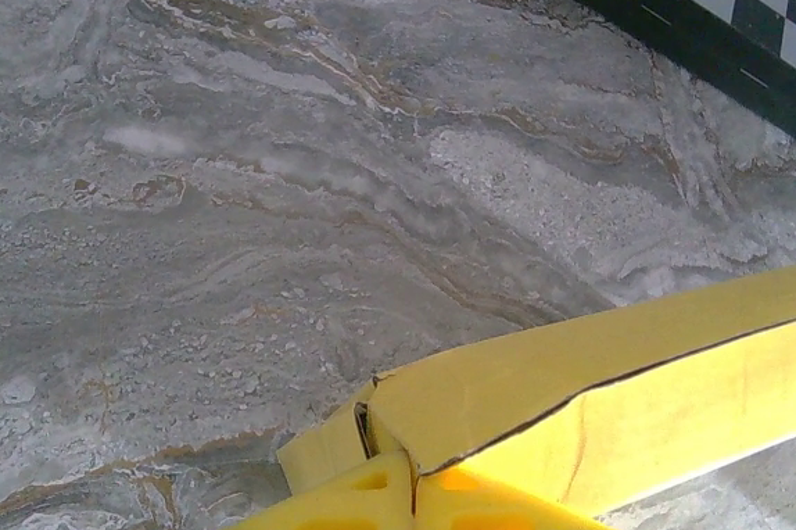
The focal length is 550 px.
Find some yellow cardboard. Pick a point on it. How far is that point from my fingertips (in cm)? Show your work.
Where the fingertips would meet: at (408, 487), depth ~ 9.3 cm
Yellow cardboard: at (592, 412), depth ~ 10.4 cm
Forward = object depth - fingertip depth = 10.4 - 9.3 = 1.1 cm
Right of the fingertips ~ 3.5 cm
Down from the fingertips ~ -1.0 cm
Straight-line distance = sqrt(forward**2 + right**2 + down**2) = sqrt(1.1**2 + 3.5**2 + (-1.0)**2) = 3.8 cm
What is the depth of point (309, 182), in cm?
25.9
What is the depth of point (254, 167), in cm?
25.3
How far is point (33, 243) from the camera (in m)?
0.214
